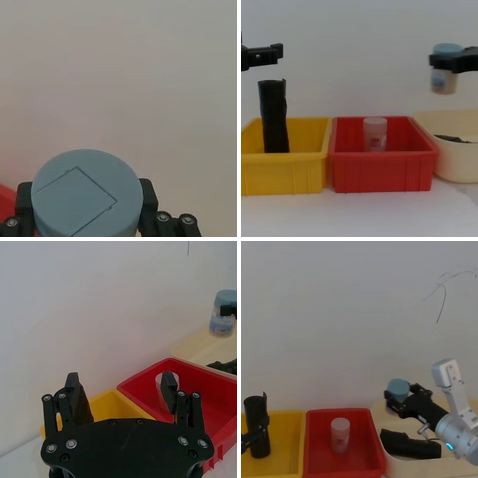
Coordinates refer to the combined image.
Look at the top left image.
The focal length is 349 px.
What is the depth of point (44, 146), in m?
0.445
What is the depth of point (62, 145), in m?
0.432
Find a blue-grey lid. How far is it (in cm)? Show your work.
Location: (83, 203)
Opposite edges: (33, 206), (141, 206)
Apparent size = 141 - 33 = 108 px
Physical size: about 4.7 cm
Depth = focal length * physical size / apparent size = 349 * 4.7 / 108 = 15.2 cm
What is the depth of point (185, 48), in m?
0.329
